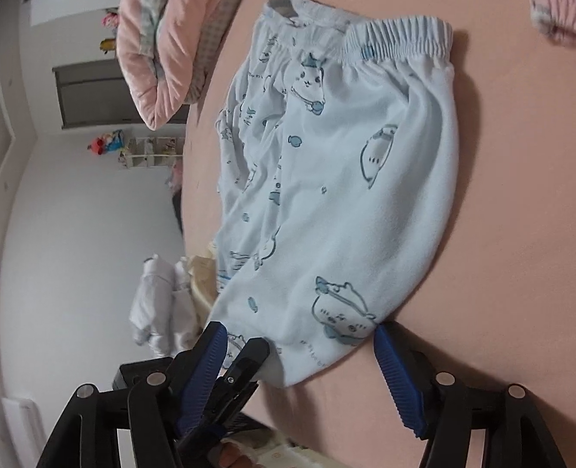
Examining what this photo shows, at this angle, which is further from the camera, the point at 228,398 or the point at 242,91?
the point at 242,91

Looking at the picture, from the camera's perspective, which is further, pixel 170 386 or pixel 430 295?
pixel 430 295

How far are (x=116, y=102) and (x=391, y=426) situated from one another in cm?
299.5

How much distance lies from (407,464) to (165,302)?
368mm

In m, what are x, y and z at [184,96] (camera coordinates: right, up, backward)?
(-0.331, 0.442, -0.717)

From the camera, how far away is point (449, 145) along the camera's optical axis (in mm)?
77

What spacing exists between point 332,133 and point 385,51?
0.053 metres

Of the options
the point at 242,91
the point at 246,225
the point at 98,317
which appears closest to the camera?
the point at 246,225

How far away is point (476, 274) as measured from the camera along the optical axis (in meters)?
0.073

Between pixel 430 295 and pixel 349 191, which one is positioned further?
pixel 349 191

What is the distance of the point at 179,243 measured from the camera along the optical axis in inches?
85.32

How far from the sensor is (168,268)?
1.292 feet

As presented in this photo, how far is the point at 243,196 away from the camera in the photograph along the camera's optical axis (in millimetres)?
260

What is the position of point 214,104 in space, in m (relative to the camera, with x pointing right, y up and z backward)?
(-0.188, 0.326, -0.591)

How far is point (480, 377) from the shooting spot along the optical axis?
6.5 cm

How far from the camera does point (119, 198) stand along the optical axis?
204.3 centimetres

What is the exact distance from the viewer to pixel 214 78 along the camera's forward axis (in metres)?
0.637

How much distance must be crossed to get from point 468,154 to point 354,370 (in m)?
0.123

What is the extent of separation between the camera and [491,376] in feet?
0.199

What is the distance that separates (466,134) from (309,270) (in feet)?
0.323

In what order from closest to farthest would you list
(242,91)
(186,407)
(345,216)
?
(186,407) < (345,216) < (242,91)

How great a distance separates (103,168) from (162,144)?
65.1cm

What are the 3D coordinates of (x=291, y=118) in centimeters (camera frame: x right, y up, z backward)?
(0.2, 7.7, -16.4)
